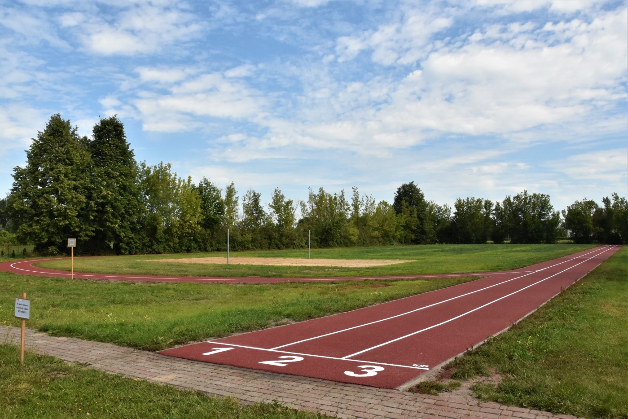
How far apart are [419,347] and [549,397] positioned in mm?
3169

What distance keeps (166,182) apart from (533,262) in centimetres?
4784

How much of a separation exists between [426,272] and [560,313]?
14.9 meters

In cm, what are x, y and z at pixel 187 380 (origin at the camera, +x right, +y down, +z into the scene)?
(-185, 250, 662)

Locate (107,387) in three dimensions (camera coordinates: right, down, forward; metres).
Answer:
(-2.78, 2.39, 6.07)

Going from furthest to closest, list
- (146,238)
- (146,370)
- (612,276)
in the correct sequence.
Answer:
1. (146,238)
2. (612,276)
3. (146,370)

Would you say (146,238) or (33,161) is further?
(146,238)

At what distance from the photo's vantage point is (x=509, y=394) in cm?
580

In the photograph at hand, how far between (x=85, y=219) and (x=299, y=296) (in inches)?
1702

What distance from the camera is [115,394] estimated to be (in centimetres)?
576

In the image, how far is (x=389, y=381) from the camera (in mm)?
6527

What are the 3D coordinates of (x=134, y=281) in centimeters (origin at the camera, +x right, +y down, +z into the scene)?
(-912, 365, 2295)

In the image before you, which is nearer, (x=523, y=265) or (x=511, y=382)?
(x=511, y=382)

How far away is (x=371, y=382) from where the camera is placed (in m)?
6.48

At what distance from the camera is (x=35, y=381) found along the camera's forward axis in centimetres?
627

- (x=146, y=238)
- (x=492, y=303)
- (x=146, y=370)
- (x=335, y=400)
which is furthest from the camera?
(x=146, y=238)

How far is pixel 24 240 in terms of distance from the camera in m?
47.3

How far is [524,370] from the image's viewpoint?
22.2 ft

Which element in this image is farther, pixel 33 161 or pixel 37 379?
pixel 33 161

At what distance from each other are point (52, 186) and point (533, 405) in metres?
52.3

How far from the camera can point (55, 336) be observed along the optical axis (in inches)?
381

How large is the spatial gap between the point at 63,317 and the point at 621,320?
1385 cm

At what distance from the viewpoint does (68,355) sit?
26.4ft
